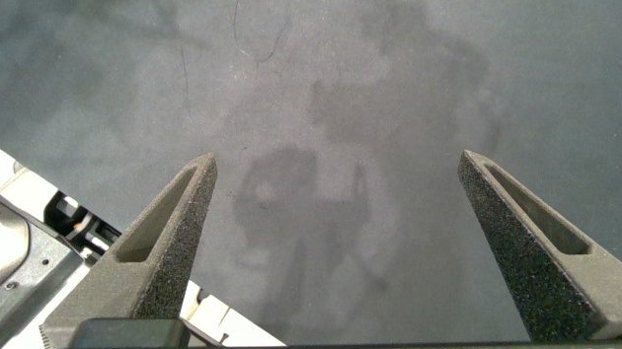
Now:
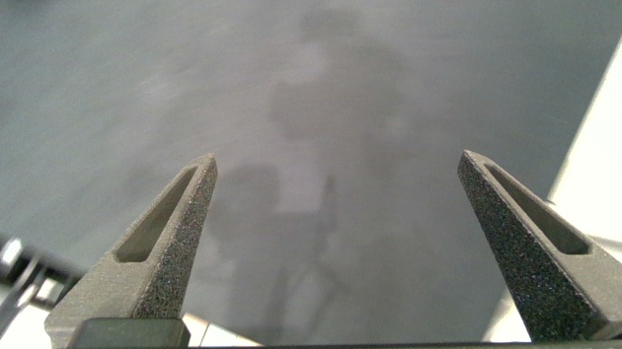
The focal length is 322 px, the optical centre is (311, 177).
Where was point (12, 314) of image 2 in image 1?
[73, 268]
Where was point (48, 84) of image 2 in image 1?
[141, 57]
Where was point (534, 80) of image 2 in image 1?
out of view
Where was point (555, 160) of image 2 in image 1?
out of view
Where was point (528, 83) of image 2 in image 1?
out of view
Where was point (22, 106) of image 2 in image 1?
[114, 76]
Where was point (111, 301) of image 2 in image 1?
on the gripper
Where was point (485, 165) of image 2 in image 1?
on the gripper
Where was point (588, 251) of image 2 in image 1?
on the gripper
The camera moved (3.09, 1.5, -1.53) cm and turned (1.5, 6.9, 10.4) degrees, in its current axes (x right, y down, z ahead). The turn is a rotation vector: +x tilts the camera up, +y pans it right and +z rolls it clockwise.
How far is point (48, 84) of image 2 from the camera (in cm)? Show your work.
Same point in image 1: (141, 57)
Lens distortion: small
Corrected for the turn = (141, 57) rotated by (-1.5, -6.9, -10.4) degrees = (70, 96)
Disparity in x = 70 - 48 = 22 px
Pixels from centre = 70 - 311 = -241 px
Depth = (focal length × move right - pixels from centre × move ahead) / disparity = (322 × 3.09 - (-241) × (-1.53)) / 22 = (994.98 - 368.73) / 22 = 626.25 / 22 = 28.5 cm
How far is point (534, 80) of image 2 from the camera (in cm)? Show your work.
Same point in image 1: out of view, so can't triangulate
Depth ≈ 37.9 cm
